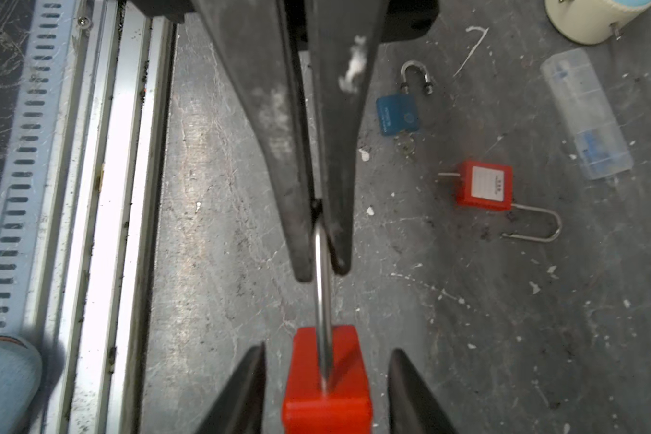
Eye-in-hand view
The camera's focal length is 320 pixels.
Ignoring sideways offset, the blue padlock at (399, 116) is ahead of the fingertips along the gripper's axis by 9.6 inches.
The arm's lateral step to align the jaws with the blue padlock at (399, 116) is 3.0 inches right.
